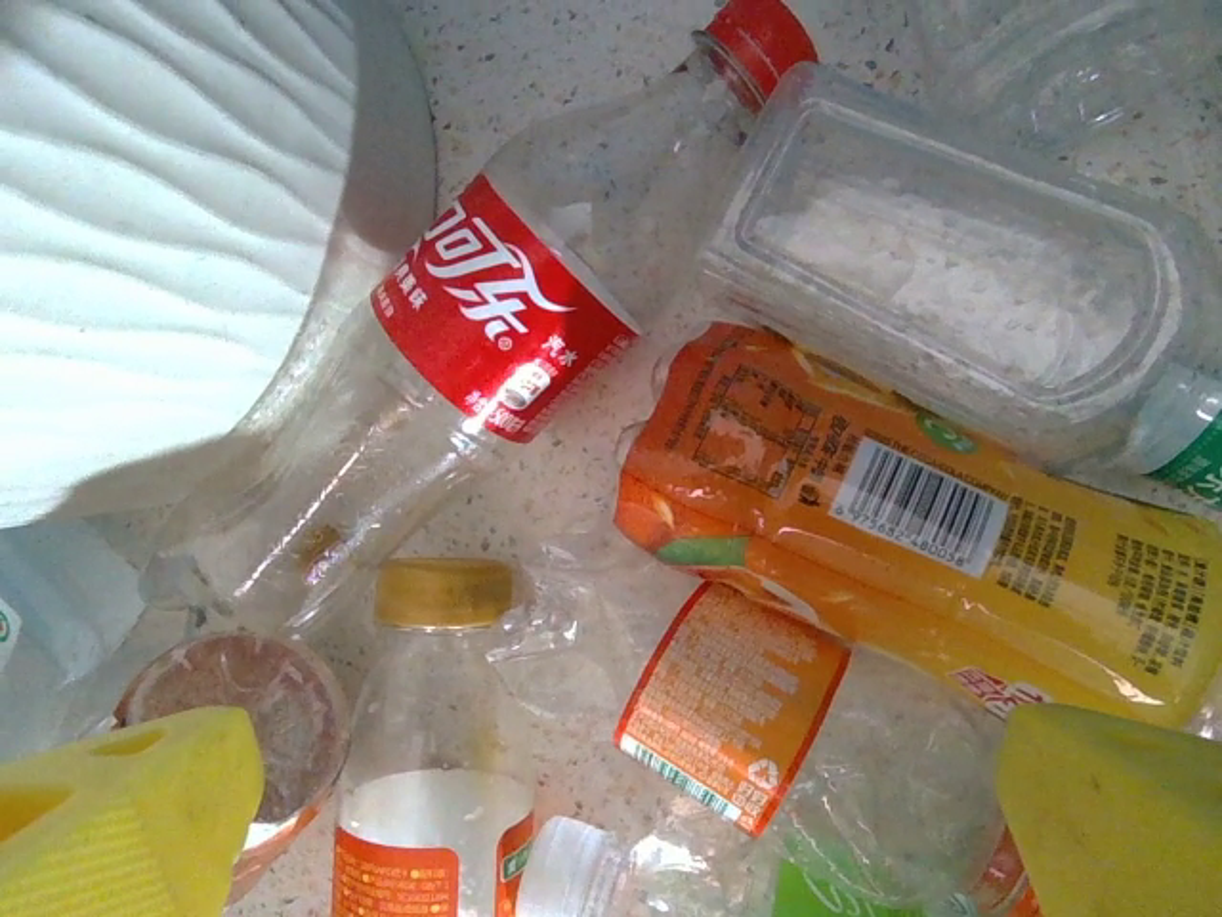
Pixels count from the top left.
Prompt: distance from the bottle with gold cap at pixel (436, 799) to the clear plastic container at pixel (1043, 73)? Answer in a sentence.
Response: The distance of the bottle with gold cap at pixel (436, 799) from the clear plastic container at pixel (1043, 73) is about 22.9 cm.

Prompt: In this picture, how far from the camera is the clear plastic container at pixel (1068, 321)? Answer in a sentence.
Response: The estimated depth of the clear plastic container at pixel (1068, 321) from the camera is 15.3 cm.

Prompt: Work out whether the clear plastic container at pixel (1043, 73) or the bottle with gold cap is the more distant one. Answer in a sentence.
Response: Comparing how far the clear plastic container at pixel (1043, 73) and the bottle with gold cap are from the camera, the farther is the bottle with gold cap.

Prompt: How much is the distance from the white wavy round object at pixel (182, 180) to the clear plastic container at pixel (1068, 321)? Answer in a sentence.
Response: Going straight from the white wavy round object at pixel (182, 180) to the clear plastic container at pixel (1068, 321) covers 19.7 cm.

